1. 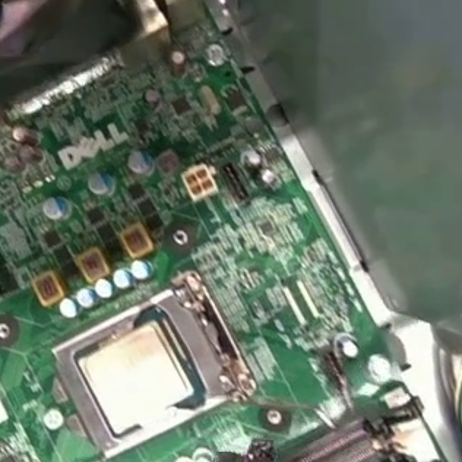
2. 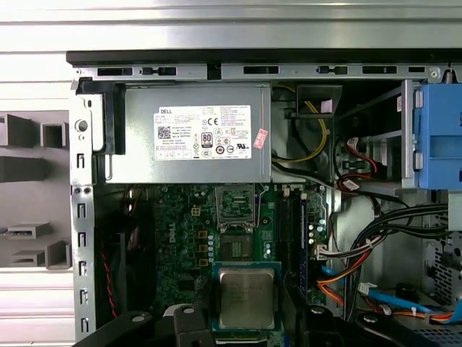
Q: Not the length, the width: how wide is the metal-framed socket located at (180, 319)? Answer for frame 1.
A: approximately 5 centimeters
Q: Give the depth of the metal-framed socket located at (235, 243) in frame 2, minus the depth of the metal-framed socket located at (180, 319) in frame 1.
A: 16 centimeters
